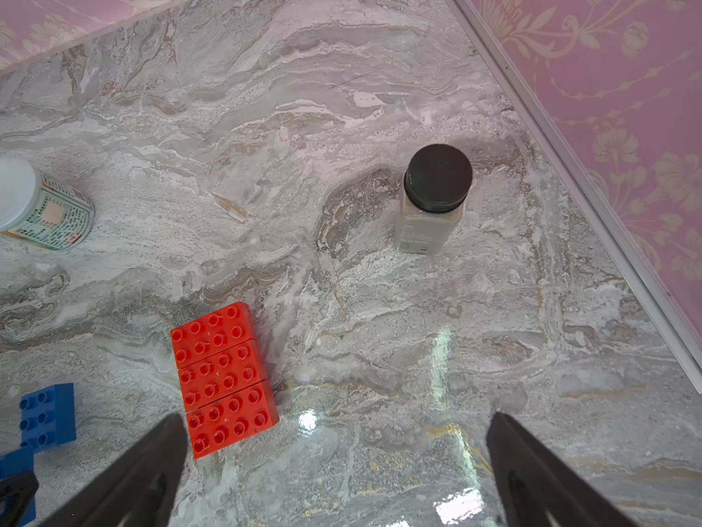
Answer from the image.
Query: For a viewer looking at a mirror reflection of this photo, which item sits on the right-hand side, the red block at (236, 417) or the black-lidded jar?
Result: The red block
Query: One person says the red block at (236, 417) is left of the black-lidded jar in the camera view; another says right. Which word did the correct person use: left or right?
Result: Left
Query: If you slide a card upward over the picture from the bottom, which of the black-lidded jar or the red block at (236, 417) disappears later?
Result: The black-lidded jar
